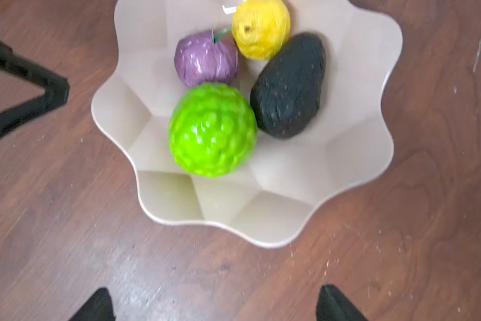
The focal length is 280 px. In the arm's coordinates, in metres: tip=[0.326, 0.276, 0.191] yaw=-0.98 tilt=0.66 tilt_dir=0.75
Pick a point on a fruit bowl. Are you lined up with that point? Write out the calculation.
Fruit bowl: pixel (260, 202)
Spot straight below the gripper: (236, 233)
Error right in the image ≈ 0.023 m
Error up in the image ≈ 0.028 m
Image right, in the arm's axes = (cos(yaw), sin(yaw)) = (cos(-0.98), sin(-0.98)) = (0.557, -0.830)
Image up, in the arm's axes = (-sin(yaw), cos(yaw)) = (0.830, 0.557)
Move = error right × image right + error up × image up = 0.023 × (0.557, -0.830) + 0.028 × (0.830, 0.557) = (0.036, -0.003) m
Target = tip + move = (0.326, 0.276) + (0.036, -0.003) = (0.362, 0.273) m
Length of the move = √(0.036² + (-0.003)²) = 0.036 m
Lined up (within 0.02 m)? 0.036 ≥ 0.02, so no
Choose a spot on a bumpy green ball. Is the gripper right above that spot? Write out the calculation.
Bumpy green ball: pixel (212, 123)
Spot straight below the gripper: (236, 233)
Error right in the image ≈ -0.013 m
Error up in the image ≈ 0.082 m
Image right, in the arm's axes = (cos(yaw), sin(yaw)) = (cos(-0.98), sin(-0.98)) = (0.557, -0.830)
Image up, in the arm's axes = (-sin(yaw), cos(yaw)) = (0.830, 0.557)
Move = error right × image right + error up × image up = -0.013 × (0.557, -0.830) + 0.082 × (0.830, 0.557) = (0.061, 0.056) m
Target = tip + move = (0.326, 0.276) + (0.061, 0.056) = (0.387, 0.332) m
Length of the move = √(0.061² + 0.056²) = 0.083 m
Lined up (within 0.02 m)? 0.083 ≥ 0.02, so no
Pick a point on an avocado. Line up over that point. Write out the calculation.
Avocado: pixel (285, 93)
Spot straight below the gripper: (236, 233)
Error right in the image ≈ 0.044 m
Error up in the image ≈ 0.109 m
Image right, in the arm's axes = (cos(yaw), sin(yaw)) = (cos(-0.98), sin(-0.98)) = (0.557, -0.830)
Image up, in the arm's axes = (-sin(yaw), cos(yaw)) = (0.830, 0.557)
Move = error right × image right + error up × image up = 0.044 × (0.557, -0.830) + 0.109 × (0.830, 0.557) = (0.115, 0.024) m
Target = tip + move = (0.326, 0.276) + (0.115, 0.024) = (0.441, 0.300) m
Length of the move = √(0.115² + 0.024²) = 0.117 m
Lined up before the move (within 0.02 m)? 0.117 ≥ 0.02, so no
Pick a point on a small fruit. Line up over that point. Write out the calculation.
Small fruit: pixel (260, 25)
Spot straight below the gripper: (236, 233)
Error right in the image ≈ 0.027 m
Error up in the image ≈ 0.167 m
Image right, in the arm's axes = (cos(yaw), sin(yaw)) = (cos(-0.98), sin(-0.98)) = (0.557, -0.830)
Image up, in the arm's axes = (-sin(yaw), cos(yaw)) = (0.830, 0.557)
Move = error right × image right + error up × image up = 0.027 × (0.557, -0.830) + 0.167 × (0.830, 0.557) = (0.154, 0.071) m
Target = tip + move = (0.326, 0.276) + (0.154, 0.071) = (0.480, 0.347) m
Length of the move = √(0.154² + 0.071²) = 0.170 m
Lined up before the move (within 0.02 m)? 0.170 ≥ 0.02, so no
